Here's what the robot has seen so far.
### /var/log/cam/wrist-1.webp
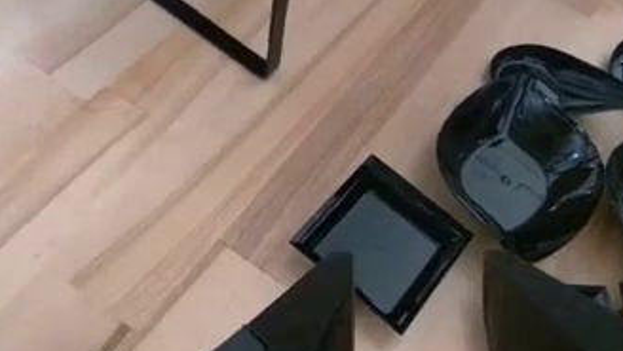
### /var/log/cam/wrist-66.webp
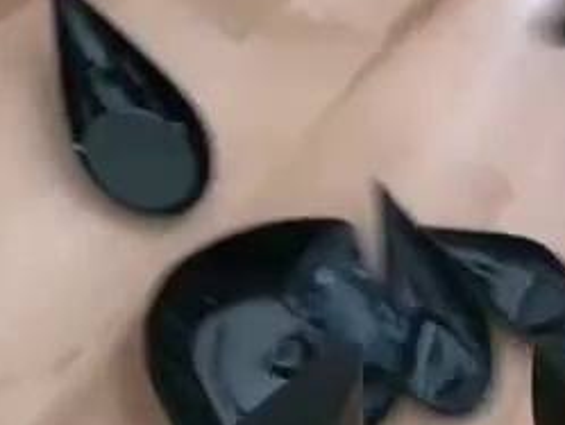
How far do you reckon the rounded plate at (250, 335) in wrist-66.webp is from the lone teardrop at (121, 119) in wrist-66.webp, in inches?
approx 3.7 inches
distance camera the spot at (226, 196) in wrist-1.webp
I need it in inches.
I'd say 11.4 inches.
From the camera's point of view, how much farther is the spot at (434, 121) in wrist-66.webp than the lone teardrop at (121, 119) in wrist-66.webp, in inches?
That's about 2.8 inches.
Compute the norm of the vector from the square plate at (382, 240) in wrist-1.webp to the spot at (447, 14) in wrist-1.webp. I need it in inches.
About 6.4 inches.
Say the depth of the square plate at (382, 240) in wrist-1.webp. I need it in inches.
Approximately 11.1 inches.
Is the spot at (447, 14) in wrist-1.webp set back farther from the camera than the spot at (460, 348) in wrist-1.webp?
yes
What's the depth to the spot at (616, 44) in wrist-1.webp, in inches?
Roughly 15.1 inches from the viewpoint.
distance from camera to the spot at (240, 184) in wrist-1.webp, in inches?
Estimated at 11.5 inches.
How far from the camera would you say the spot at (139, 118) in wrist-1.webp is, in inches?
It's about 11.9 inches away.
